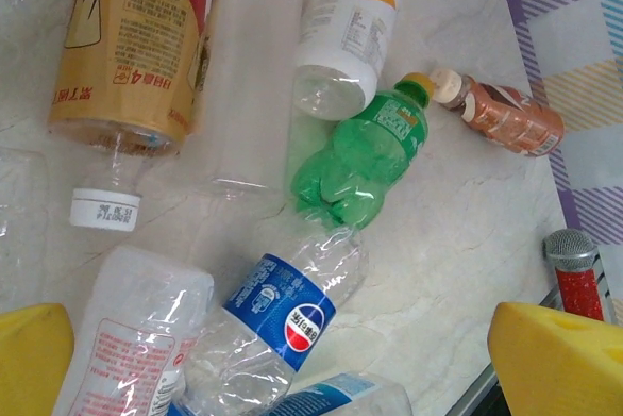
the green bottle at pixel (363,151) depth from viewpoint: 11 inches
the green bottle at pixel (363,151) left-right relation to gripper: right
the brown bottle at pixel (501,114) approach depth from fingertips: 13 inches
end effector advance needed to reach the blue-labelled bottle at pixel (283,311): 4 inches
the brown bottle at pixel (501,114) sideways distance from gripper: 9 inches right
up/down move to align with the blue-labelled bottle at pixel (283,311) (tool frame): 4 inches down
